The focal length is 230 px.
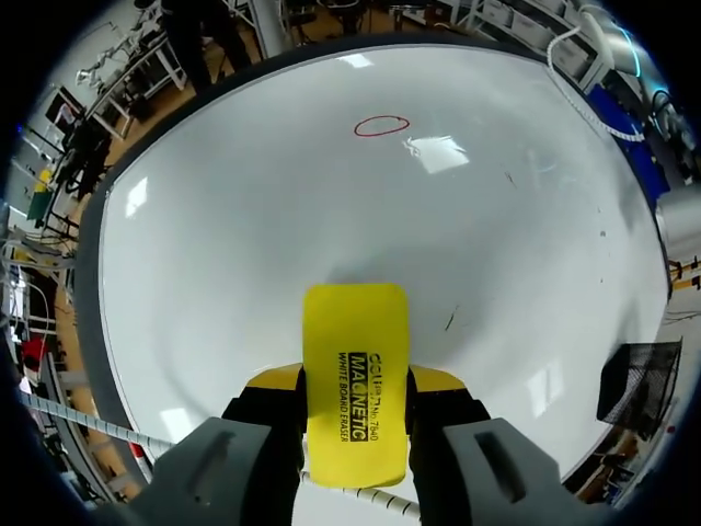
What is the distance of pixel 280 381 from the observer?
80mm

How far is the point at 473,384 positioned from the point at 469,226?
0.11 metres

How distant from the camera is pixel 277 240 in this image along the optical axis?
5.75 inches

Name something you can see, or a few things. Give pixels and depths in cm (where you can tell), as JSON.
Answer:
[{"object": "black mesh pen holder", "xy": [634, 386]}, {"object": "eraser", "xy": [356, 374], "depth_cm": 9.1}]

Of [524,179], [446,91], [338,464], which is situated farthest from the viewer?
[446,91]

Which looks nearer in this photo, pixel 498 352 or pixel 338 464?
pixel 338 464

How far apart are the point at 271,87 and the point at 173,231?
182 millimetres

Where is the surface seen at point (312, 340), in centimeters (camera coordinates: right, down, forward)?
(-1.9, 3.1, 9.6)

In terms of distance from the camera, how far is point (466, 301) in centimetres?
13.3

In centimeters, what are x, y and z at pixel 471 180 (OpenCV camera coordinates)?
(8.7, -6.6, 15.0)

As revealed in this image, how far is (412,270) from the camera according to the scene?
5.46 inches

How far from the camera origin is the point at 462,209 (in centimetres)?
14.5

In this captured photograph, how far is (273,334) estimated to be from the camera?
13.4 centimetres

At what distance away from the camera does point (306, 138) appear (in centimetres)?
16.3

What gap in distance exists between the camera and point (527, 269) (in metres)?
0.14

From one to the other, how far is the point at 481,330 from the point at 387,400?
0.08 m

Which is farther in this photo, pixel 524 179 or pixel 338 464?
pixel 524 179

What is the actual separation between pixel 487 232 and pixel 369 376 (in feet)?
0.40
